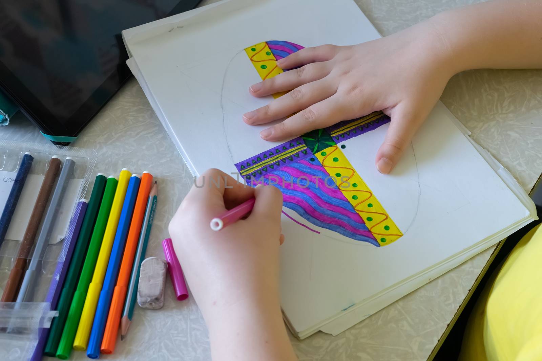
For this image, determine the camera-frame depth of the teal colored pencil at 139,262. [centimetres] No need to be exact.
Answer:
about 46 centimetres
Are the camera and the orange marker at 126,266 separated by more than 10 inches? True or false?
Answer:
true
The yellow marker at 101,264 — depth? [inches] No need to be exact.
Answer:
about 18 inches
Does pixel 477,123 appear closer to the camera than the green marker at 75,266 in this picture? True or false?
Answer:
false
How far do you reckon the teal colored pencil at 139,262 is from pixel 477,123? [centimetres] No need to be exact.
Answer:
about 35 centimetres
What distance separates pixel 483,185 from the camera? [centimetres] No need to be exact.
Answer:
about 52 centimetres
